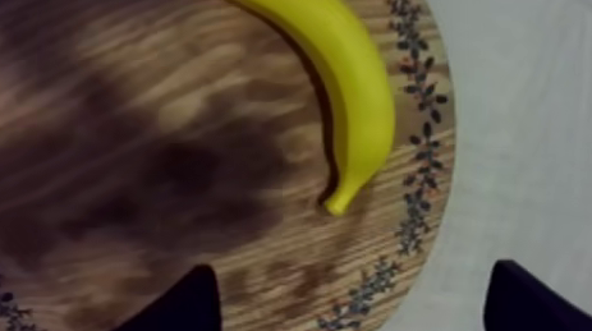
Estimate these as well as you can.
measured depth of pixel [86, 298] (centimeters) = 25.5
estimated depth of pixel [225, 286] (centimeters) = 27.7
pixel [568, 177] range from camera (centimeters) = 34.8
camera depth of pixel [381, 231] (centimeters) = 29.8
3D distance between pixel [92, 30] and pixel [86, 298] (centimeters) = 14.7
